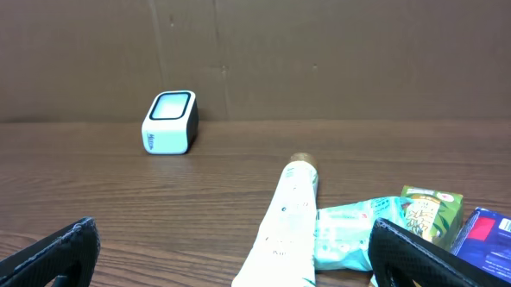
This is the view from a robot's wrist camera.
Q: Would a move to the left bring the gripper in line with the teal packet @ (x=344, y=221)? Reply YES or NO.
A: NO
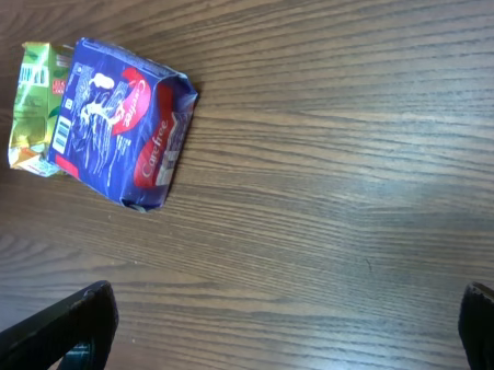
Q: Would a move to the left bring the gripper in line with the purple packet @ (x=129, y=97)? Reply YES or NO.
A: YES
